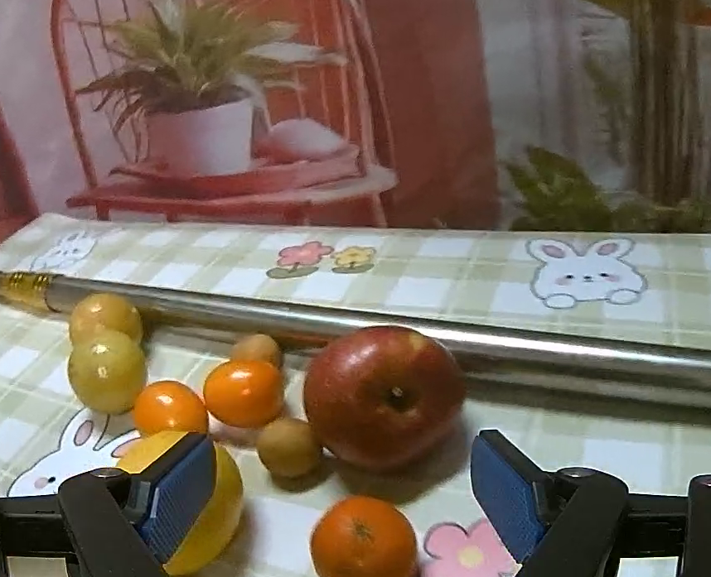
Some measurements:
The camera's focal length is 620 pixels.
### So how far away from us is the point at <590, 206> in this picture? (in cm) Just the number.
61.4

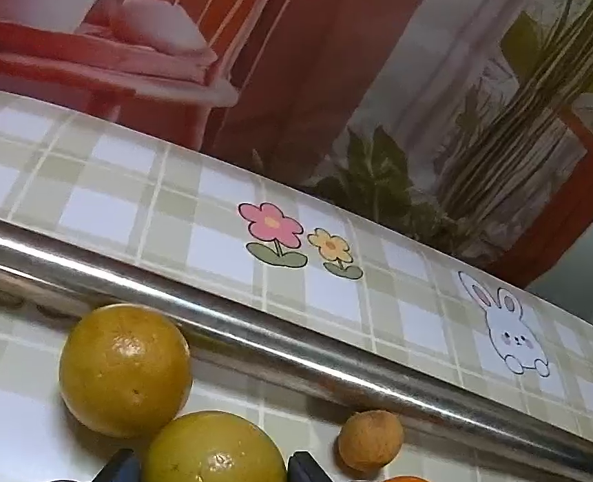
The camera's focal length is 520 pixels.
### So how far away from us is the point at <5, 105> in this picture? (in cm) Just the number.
26.8

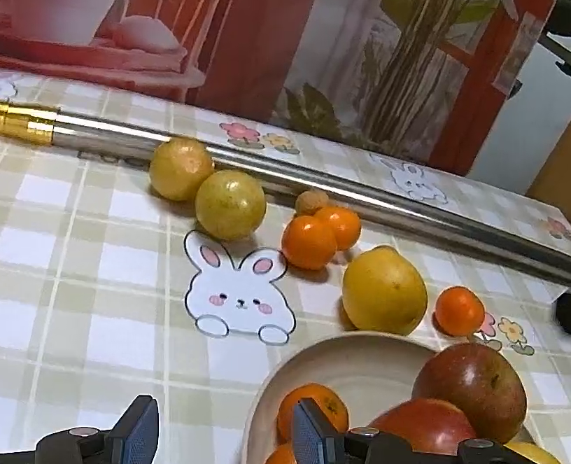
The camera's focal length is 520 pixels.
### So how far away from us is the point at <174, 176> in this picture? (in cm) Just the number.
34.3

